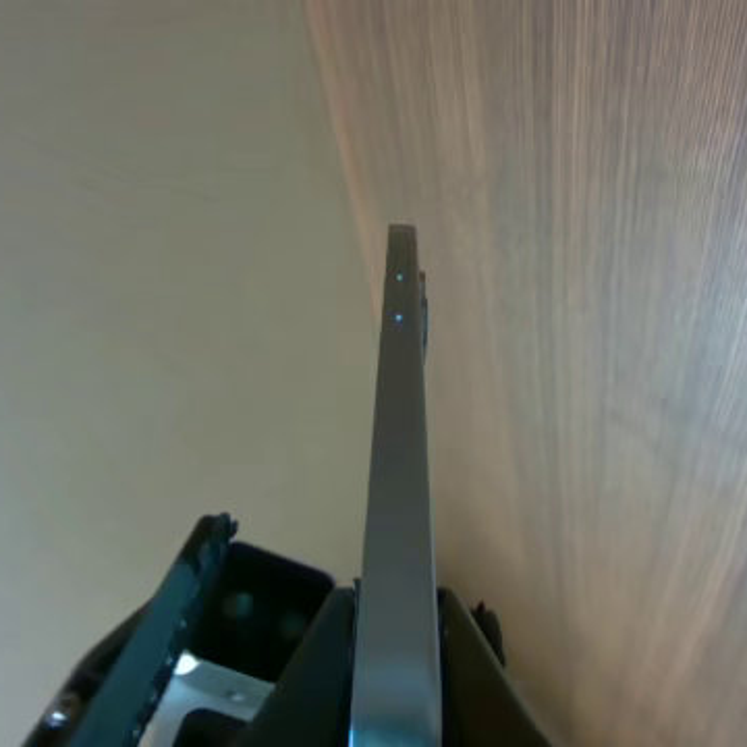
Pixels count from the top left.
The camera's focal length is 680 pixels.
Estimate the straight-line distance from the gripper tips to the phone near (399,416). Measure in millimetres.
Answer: 29 millimetres, roughly.
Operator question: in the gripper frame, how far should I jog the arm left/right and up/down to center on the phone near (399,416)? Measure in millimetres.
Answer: It's 1 millimetre right and 23 millimetres up in the gripper's frame.
